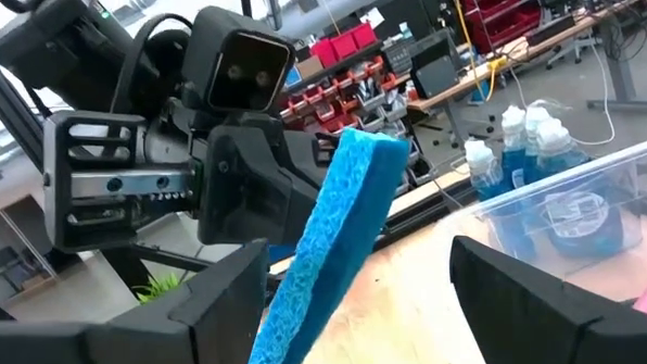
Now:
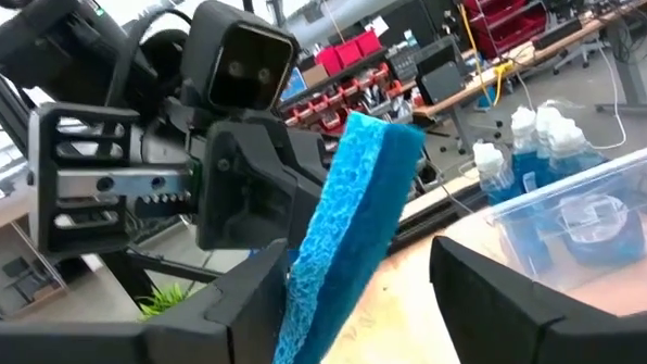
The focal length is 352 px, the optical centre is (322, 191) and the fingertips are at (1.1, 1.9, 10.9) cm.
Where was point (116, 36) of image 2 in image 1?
[122, 39]
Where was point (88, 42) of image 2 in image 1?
[95, 45]
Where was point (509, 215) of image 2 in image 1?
[498, 211]
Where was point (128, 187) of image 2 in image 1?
[135, 187]
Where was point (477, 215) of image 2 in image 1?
[467, 210]
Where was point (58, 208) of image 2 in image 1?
[71, 207]
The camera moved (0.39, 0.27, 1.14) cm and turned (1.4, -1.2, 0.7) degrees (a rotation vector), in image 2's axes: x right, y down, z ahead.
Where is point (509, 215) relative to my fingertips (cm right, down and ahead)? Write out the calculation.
Match in image 1: (498, 211)
Lens distortion: small
Without the rotation = (498, 211) rotated by (-1.4, 1.2, -0.7) degrees = (508, 218)
Shift in y = 218 - 215 = 3 px, too small to triangulate
Depth ≈ 31.6 cm
Right of the camera = (x - centre x) · depth / focal length = (509 - 322) · 31.6 / 352 = 16.8 cm
Down from the camera = (y - centre y) · depth / focal length = (215 - 191) · 31.6 / 352 = 2.2 cm
Offset = (right, down, depth) - fingertips = (16.8, 2.2, 31.6) - (1.1, 1.9, 10.9) = (15.7, 0.3, 20.7) cm
Would closing now pinch that exact spot? no
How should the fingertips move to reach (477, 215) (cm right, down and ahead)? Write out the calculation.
Match in image 1: (467, 210)
Lens distortion: small
Without the rotation = (467, 210) rotated by (-1.4, 1.2, -0.7) degrees = (476, 217)
Shift in y = 217 - 215 = 2 px, too small to triangulate
Depth ≈ 32.6 cm
Right of the camera = (x - centre x) · depth / focal length = (477 - 322) · 32.6 / 352 = 14.4 cm
Down from the camera = (y - centre y) · depth / focal length = (215 - 191) · 32.6 / 352 = 2.2 cm
Offset = (right, down, depth) - fingertips = (14.4, 2.2, 32.6) - (1.1, 1.9, 10.9) = (13.3, 0.3, 21.7) cm
Would closing now pinch that exact spot? no
